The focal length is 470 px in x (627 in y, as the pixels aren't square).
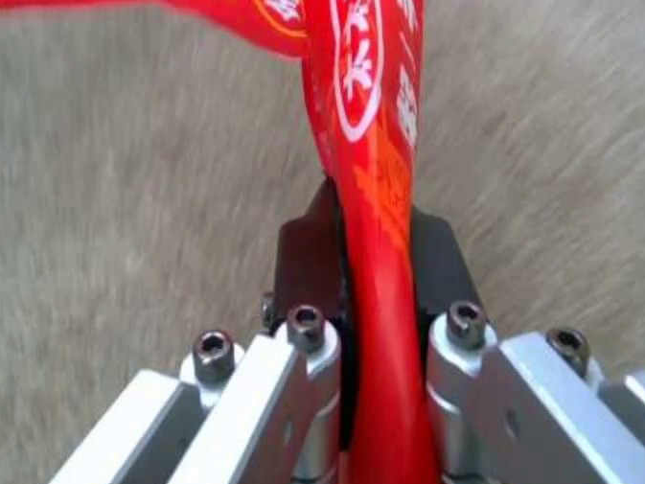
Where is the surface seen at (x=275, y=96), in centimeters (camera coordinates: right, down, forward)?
(-1.8, -4.2, 17.2)

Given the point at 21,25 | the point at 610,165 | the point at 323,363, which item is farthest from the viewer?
the point at 21,25

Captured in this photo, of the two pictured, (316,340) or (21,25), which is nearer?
(316,340)

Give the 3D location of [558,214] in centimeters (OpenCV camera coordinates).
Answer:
(7.6, -0.7, 14.8)

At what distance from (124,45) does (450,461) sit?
172 millimetres

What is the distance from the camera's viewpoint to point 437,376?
0.09 metres

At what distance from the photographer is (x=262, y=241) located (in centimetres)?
16.5

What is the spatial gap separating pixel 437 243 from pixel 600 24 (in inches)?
4.34

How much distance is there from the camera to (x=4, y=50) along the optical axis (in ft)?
0.65

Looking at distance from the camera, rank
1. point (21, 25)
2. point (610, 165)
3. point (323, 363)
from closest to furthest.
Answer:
point (323, 363) < point (610, 165) < point (21, 25)

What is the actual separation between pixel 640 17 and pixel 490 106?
0.205 ft

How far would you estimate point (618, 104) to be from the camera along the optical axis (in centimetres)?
15.6

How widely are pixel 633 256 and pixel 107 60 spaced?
0.20m

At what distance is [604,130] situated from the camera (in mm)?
154

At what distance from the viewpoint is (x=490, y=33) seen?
17.0 cm

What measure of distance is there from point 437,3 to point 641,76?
74 millimetres

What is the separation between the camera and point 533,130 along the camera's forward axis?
15.7cm

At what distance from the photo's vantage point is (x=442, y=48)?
17.0cm

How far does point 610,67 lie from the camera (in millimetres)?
161

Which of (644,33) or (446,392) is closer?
(446,392)

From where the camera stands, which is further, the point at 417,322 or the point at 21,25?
the point at 21,25

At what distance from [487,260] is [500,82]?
51mm

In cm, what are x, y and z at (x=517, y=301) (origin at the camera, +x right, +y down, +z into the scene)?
(5.9, 1.4, 14.2)
